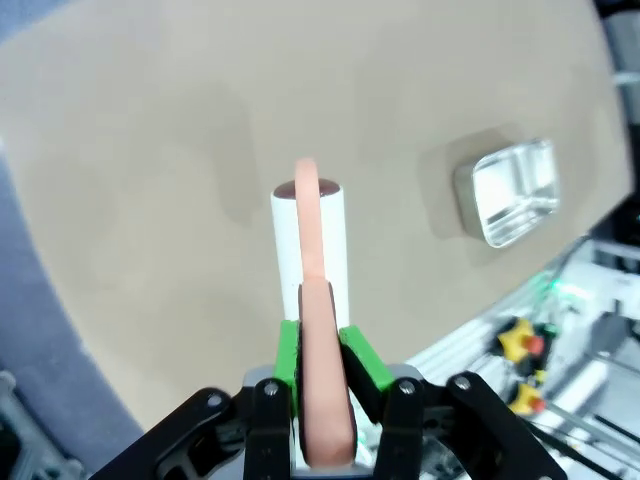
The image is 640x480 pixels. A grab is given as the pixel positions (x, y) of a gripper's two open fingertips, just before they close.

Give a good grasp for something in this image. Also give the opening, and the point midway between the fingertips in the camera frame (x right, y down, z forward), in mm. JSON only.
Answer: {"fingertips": [[515, 207], [520, 239]], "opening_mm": 54, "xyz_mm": [312, -34, 511]}

